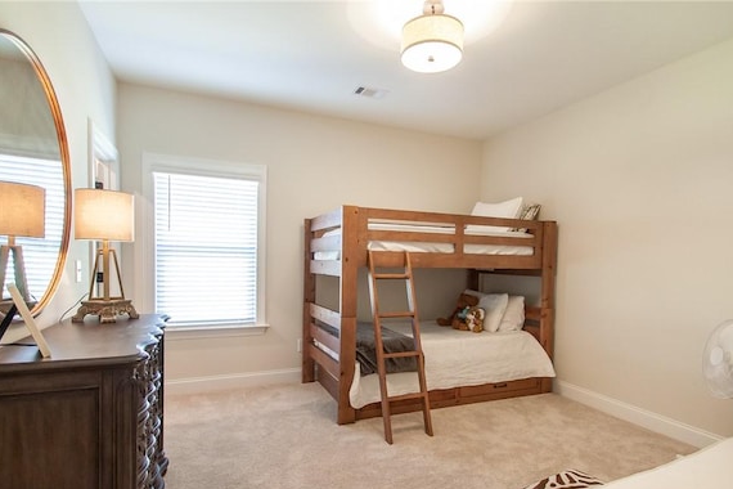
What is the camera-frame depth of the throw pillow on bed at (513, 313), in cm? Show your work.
Edges: (520, 295), (509, 331)
Physical span across the view ~ 36.4 cm
Apparent span = sqrt((520 - 509)**2 + (331 - 295)**2) = 38 px
Focal length ~ 390 px
Depth = focal length * physical span / apparent span = 390 * 36.4 / 38 = 373.6 cm
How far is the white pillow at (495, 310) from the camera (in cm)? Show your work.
Edges: (493, 293), (493, 332)
Physical span across the view ~ 38.0 cm
Apparent span = 332 - 293 = 39 px
Depth = focal length * physical span / apparent span = 390 * 38.0 / 39 = 380.0 cm
